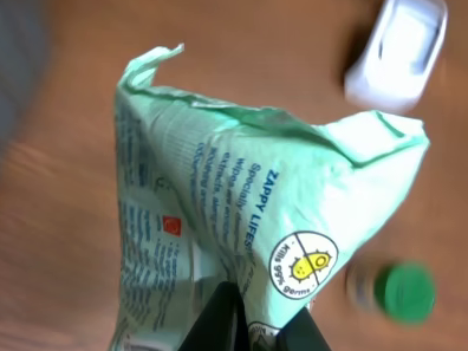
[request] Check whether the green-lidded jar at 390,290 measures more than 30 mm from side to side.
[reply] Yes
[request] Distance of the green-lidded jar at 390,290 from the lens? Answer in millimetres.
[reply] The green-lidded jar at 390,290 sits about 407 mm away.
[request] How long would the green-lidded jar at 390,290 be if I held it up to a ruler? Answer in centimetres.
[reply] 9.8 cm or so.
